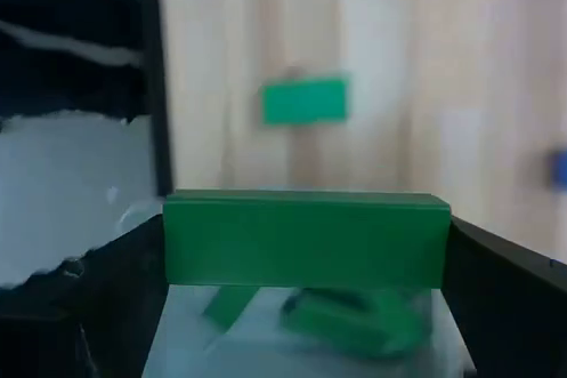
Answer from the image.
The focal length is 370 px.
I'd like the distance from the camera to the green block located at (x=306, y=238).
Around 9.3cm.
